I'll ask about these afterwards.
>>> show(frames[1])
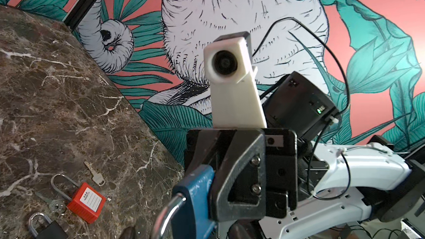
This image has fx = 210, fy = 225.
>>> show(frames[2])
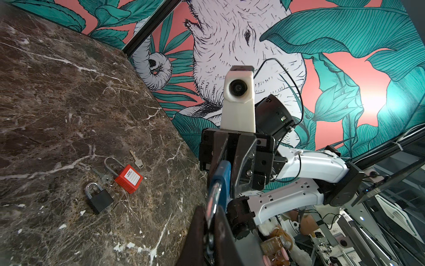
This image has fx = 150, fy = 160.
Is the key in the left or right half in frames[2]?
left

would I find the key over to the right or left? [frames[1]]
left

